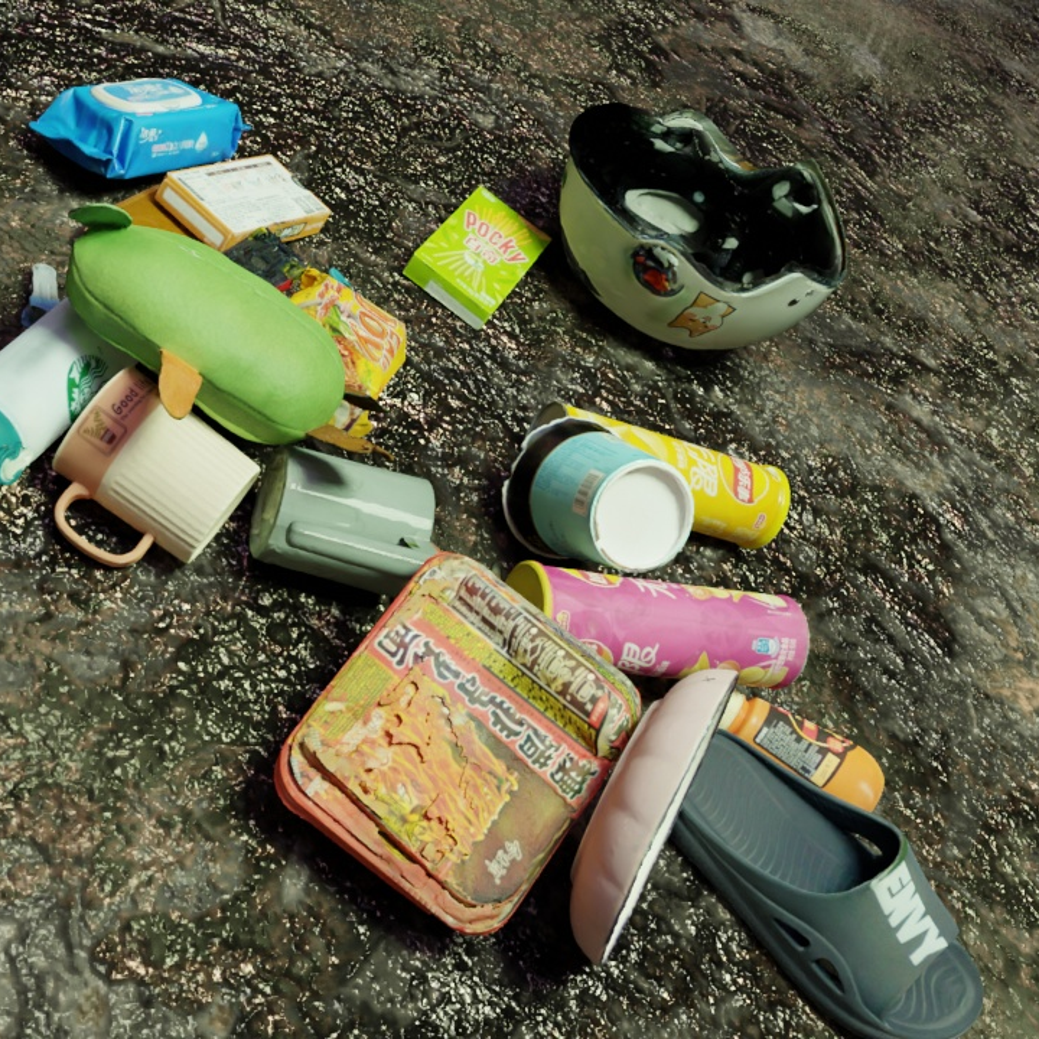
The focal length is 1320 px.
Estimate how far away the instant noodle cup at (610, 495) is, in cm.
94.9
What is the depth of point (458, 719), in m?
0.755
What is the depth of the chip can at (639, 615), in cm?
92.3
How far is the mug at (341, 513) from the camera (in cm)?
86.6
